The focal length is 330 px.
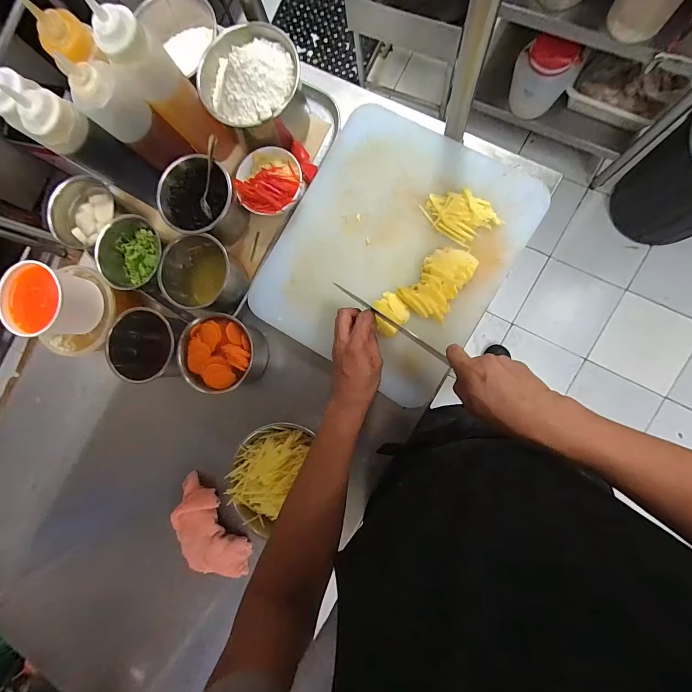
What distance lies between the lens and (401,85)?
153.5 centimetres

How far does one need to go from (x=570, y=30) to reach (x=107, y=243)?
126.9cm

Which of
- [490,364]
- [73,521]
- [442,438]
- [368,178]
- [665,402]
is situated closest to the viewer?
[490,364]

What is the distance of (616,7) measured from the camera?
799mm

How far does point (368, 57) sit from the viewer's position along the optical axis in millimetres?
1435

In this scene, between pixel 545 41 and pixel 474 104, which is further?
pixel 474 104

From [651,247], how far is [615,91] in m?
0.59

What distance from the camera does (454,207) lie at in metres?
0.50

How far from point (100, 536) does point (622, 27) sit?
69.15 inches

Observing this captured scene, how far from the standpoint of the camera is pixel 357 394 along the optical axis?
457 millimetres

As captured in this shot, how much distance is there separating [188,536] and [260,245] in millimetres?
508

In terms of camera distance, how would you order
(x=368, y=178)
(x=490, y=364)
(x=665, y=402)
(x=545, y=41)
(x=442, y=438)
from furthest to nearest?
(x=665, y=402), (x=545, y=41), (x=368, y=178), (x=442, y=438), (x=490, y=364)

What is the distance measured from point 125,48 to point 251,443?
1.769 feet

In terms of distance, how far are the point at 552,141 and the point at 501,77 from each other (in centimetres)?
31.5

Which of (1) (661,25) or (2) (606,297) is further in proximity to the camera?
(2) (606,297)

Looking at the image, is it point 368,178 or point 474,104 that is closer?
point 368,178

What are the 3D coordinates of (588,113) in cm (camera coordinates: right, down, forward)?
(83.0, -79.5, 113.6)

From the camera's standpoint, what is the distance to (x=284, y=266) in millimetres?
548

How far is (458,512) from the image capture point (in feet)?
1.39

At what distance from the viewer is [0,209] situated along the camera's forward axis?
1.52 m

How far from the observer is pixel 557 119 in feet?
3.96

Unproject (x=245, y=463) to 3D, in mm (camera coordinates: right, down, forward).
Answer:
(-154, 179, 508)

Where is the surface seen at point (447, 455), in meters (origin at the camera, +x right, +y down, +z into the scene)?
(0.137, 0.147, 0.447)
